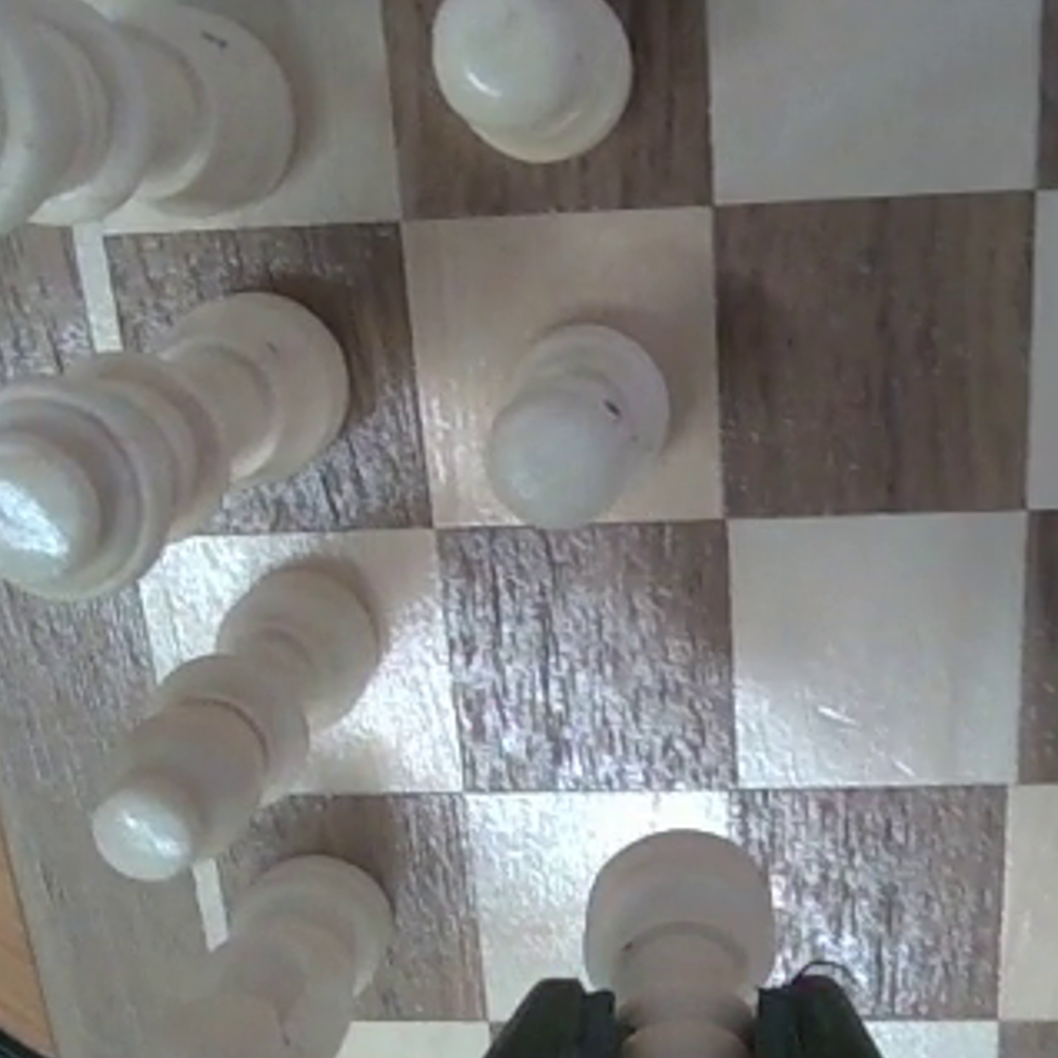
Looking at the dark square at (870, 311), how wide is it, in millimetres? Approximately 29 millimeters.
